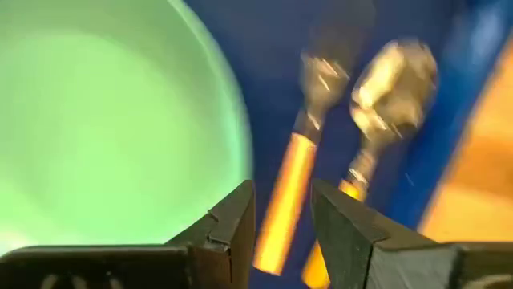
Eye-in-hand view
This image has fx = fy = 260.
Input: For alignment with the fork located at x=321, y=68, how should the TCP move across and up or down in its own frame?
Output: 1.2in right, then 1.7in up
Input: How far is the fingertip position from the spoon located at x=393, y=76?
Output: approx. 4.4in
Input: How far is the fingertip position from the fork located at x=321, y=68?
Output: approx. 3.9in
